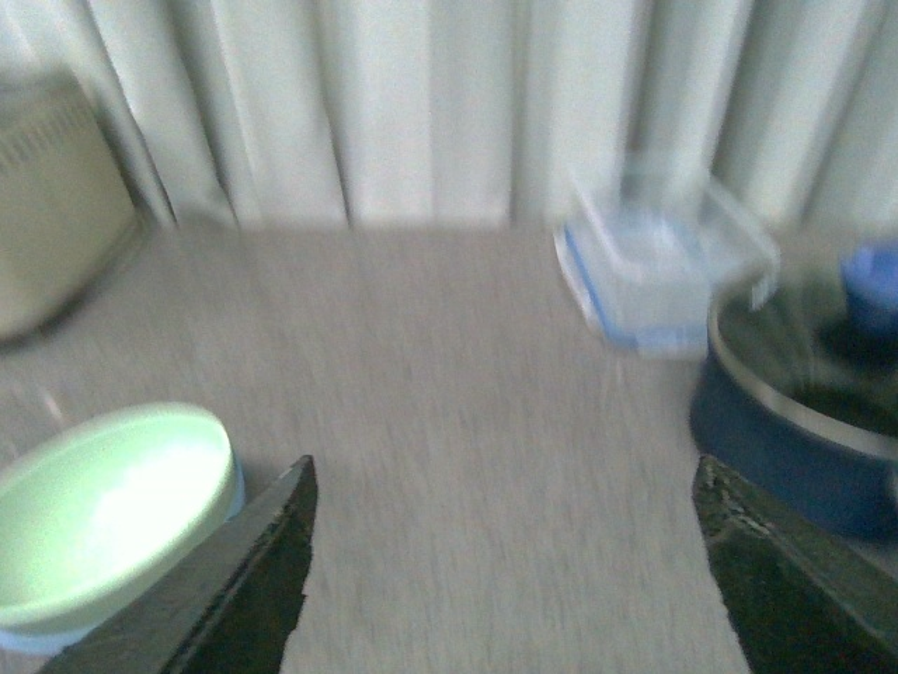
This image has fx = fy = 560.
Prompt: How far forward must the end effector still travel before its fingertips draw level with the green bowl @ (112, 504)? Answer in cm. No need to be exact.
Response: ~16 cm

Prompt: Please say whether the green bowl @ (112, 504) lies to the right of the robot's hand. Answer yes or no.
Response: no

